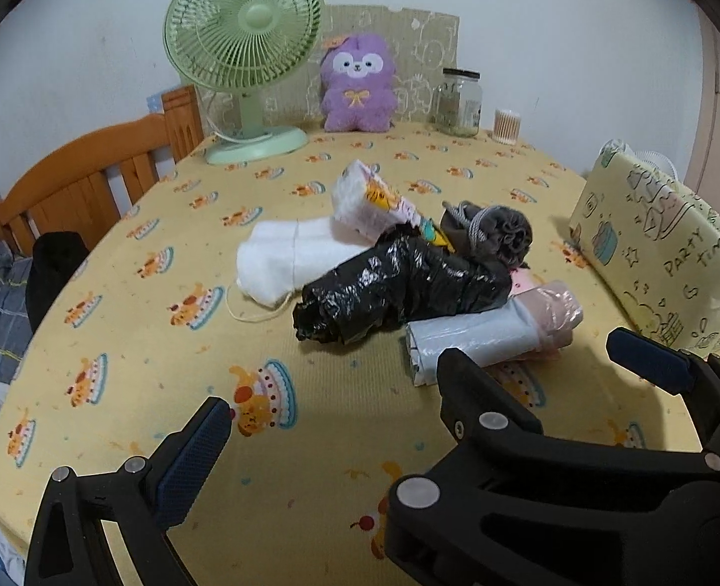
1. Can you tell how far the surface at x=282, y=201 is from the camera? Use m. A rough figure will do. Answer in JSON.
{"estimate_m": 0.28}
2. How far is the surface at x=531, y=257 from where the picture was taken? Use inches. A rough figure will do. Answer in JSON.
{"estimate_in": 8}
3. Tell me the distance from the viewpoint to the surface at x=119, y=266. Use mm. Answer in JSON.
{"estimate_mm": 210}
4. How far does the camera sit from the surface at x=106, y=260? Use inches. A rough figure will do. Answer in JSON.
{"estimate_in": 9}
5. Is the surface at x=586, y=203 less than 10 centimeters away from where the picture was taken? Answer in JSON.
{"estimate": false}
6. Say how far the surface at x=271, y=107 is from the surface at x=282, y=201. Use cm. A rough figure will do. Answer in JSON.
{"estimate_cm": 43}
